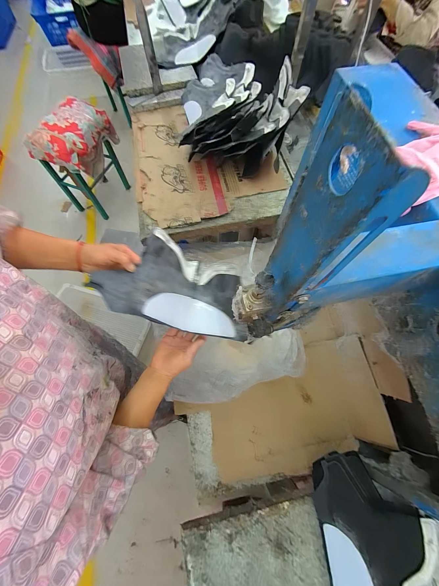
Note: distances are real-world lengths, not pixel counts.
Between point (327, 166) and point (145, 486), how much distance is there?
1.37 m

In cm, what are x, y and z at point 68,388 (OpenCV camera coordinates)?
(-16.1, 10.2, 23.7)

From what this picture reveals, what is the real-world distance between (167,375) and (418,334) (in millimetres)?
393

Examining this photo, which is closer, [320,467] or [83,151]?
[320,467]

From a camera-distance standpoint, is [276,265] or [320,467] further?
[320,467]

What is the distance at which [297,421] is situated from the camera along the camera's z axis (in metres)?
0.56

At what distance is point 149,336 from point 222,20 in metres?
1.46

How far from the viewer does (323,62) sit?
845 millimetres

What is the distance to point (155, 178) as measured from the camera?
74.3 centimetres

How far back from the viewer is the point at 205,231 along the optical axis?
2.242ft

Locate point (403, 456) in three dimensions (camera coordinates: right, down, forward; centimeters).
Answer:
(34.2, 30.4, 41.3)

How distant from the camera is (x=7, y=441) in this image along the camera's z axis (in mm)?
165

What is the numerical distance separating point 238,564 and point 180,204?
853mm

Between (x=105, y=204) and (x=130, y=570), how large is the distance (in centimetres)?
206.8

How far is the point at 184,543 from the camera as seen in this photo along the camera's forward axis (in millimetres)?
432

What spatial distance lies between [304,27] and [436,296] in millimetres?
1064

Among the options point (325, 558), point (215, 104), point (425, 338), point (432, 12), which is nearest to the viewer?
point (425, 338)

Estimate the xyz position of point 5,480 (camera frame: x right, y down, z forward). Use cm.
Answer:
(-15.0, 13.1, 15.6)

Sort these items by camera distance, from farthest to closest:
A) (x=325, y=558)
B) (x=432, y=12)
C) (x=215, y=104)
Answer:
(x=432, y=12) → (x=215, y=104) → (x=325, y=558)

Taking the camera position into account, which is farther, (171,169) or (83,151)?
(83,151)

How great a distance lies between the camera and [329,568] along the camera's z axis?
40.4 cm

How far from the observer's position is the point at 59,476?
0.20m

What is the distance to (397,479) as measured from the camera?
390 mm
